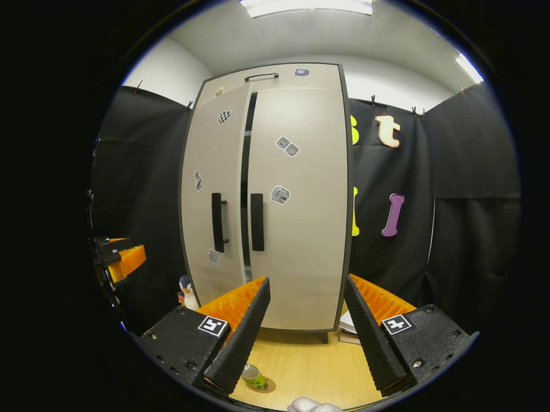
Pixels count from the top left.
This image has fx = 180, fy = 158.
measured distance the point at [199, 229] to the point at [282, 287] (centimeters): 29.1
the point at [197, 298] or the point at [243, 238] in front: point at [243, 238]
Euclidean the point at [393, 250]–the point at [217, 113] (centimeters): 120.7
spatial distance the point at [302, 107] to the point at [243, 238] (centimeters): 40.9
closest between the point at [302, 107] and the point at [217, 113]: point at [302, 107]
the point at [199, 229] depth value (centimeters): 45.7
